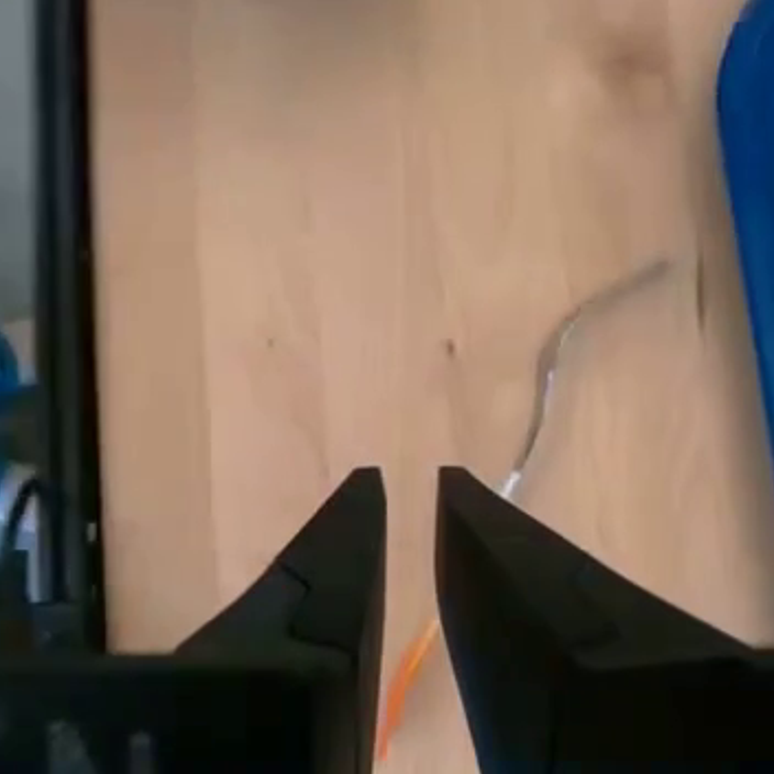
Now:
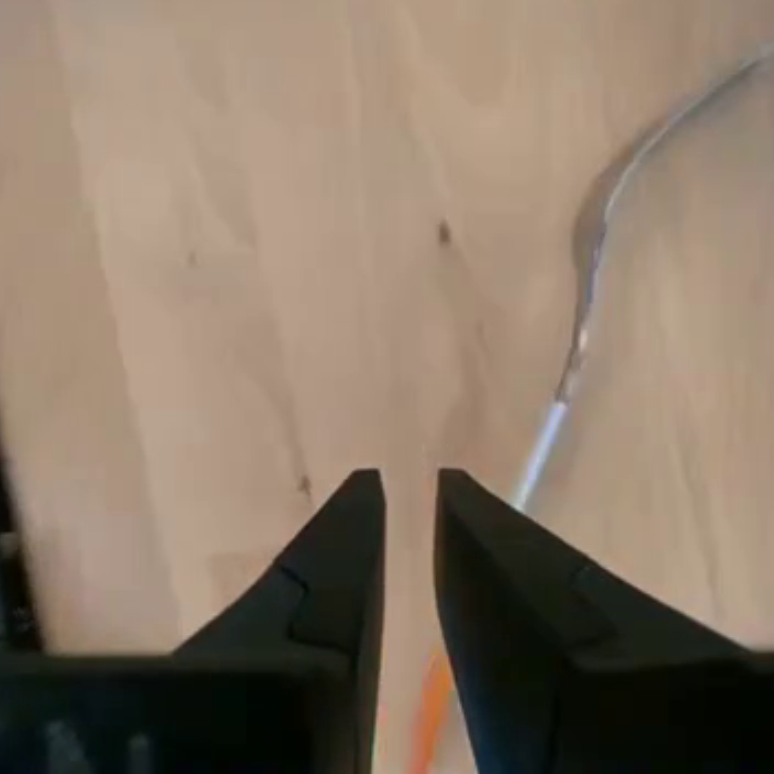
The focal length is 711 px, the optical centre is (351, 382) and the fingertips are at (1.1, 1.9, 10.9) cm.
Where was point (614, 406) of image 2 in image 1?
[553, 485]
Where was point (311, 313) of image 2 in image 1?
[350, 391]
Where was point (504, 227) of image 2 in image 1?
[493, 349]
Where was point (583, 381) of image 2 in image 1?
[534, 465]
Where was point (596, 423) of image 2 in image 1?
[539, 495]
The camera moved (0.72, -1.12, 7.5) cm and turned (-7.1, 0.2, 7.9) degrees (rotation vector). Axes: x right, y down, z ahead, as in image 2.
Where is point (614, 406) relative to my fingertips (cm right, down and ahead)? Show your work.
In image 1: (553, 485)
Lens distortion: small
With the camera's turn undone = (553, 485) rotated by (7.1, -0.2, -7.9) degrees = (555, 368)
Shift in x = 555 - 614 = -59 px
Pixels from centre = 555 - 351 = 204 px
Depth = (focal length × move right - pixels from centre × move ahead) / shift = (711 × 0.72 - 204 × 7.5) / (-59) = (511.92 - 1530) / (-59) = -1018.08 / (-59) = 17.3 cm
Right of the camera = (x - centre x) × depth / focal length = (614 - 351) × 17.3 / 711 = 6.4 cm
Down from the camera = (y - centre y) × depth / focal length = (406 - 382) × 17.3 / 711 = 0.6 cm
Offset = (right, down, depth) - fingertips = (6.4, 0.6, 17.3) - (1.1, 1.9, 10.9) = (5.3, -1.3, 6.4) cm
Between the fingers? no
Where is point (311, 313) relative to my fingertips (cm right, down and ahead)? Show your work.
In image 1: (350, 391)
Lens distortion: small
With the camera's turn undone = (350, 391) rotated by (7.1, -0.2, -7.9) degrees = (343, 303)
Shift in x = 343 - 311 = 32 px
Pixels from centre = 343 - 351 = -8 px
Depth = (focal length × move right - pixels from centre × move ahead) / shift = (711 × 0.72 - (-8) × 7.5) / 32 = (511.92 - (-60)) / 32 = 571.92 / 32 = 17.9 cm
Right of the camera = (x - centre x) × depth / focal length = (311 - 351) × 17.9 / 711 = -1.0 cm
Down from the camera = (y - centre y) × depth / focal length = (313 - 382) × 17.9 / 711 = -1.7 cm
Offset = (right, down, depth) - fingertips = (-1.0, -1.7, 17.9) - (1.1, 1.9, 10.9) = (-2.1, -3.6, 7.0) cm
Between the fingers? no
